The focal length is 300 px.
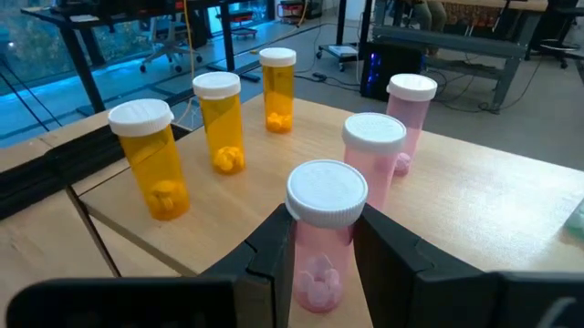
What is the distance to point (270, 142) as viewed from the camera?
22.8cm

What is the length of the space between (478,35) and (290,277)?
3304 mm

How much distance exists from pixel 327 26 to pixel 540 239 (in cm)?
512.2

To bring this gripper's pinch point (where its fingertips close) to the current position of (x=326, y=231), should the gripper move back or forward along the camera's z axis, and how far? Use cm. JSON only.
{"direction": "back", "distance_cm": 2.5}

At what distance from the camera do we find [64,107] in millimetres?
2407

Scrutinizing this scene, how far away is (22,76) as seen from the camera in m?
2.680

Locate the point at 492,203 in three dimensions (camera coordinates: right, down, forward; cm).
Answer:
(11.7, 2.4, 17.7)

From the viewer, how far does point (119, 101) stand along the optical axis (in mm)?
2486

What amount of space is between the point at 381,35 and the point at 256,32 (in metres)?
2.349

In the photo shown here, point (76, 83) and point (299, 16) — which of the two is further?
point (299, 16)

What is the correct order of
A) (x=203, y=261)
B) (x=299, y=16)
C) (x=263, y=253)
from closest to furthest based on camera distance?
1. (x=263, y=253)
2. (x=203, y=261)
3. (x=299, y=16)

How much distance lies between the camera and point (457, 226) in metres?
0.162

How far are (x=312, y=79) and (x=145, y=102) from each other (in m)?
2.997

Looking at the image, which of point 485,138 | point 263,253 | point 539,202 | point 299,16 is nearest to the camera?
point 263,253

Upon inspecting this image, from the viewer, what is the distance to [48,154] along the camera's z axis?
0.432 meters

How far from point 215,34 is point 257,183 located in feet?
13.319

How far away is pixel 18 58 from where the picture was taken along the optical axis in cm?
262.9

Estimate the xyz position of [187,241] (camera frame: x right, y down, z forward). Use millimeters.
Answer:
(-57, 40, 152)

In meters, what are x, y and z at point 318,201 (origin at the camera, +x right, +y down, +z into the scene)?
(0.005, 0.010, 0.081)

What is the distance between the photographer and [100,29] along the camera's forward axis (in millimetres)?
2979

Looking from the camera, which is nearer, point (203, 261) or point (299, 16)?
point (203, 261)

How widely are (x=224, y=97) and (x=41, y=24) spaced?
3.632m

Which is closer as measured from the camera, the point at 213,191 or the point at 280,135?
the point at 213,191

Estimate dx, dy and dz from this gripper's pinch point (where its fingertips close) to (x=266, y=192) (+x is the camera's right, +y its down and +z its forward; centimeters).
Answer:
(-3.0, -0.1, 7.3)

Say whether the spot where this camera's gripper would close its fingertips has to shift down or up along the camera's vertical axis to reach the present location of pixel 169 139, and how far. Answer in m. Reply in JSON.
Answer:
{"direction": "up", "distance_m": 0.031}

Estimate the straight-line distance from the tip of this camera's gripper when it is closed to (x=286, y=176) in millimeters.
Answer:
88

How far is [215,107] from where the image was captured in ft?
0.586
